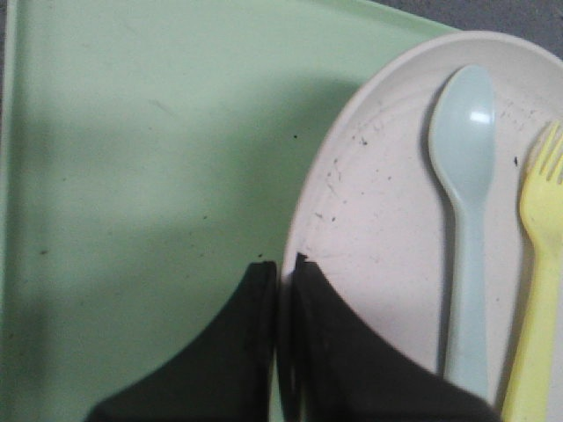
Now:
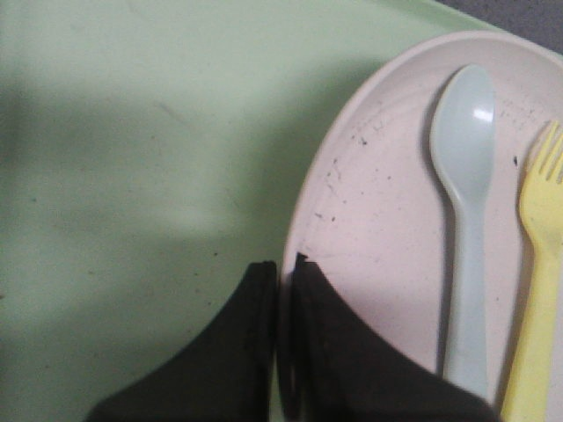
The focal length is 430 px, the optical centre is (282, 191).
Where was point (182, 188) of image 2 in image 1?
[177, 174]
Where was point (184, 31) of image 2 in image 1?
[172, 38]
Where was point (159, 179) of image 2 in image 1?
[157, 167]
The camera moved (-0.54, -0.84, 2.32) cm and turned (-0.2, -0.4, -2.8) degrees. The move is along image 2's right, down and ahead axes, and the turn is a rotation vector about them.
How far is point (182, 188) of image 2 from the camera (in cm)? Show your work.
In image 1: (177, 174)
Lens distortion: small
Without the rotation = (177, 174) rotated by (0.2, 0.4, 2.8) degrees = (181, 167)
Shift in y = 167 − 188 = -21 px
Pixels from centre = 167 − 191 = -24 px
Depth = (focal length × move down − pixels from centre × move ahead) ÷ shift = (430 × (-0.84) − (-24) × 2.32) ÷ (-21) = (-361.2 − (-55.68)) ÷ (-21) = -305.52 ÷ (-21) = 14.5 cm
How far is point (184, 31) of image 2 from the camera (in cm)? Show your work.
In image 1: (172, 38)
Lens distortion: small
Without the rotation = (172, 38) rotated by (0.2, 0.4, 2.8) degrees = (183, 31)
Shift in x = 183 − 184 = -1 px, too small to triangulate
Estimated depth ≈ 16.4 cm
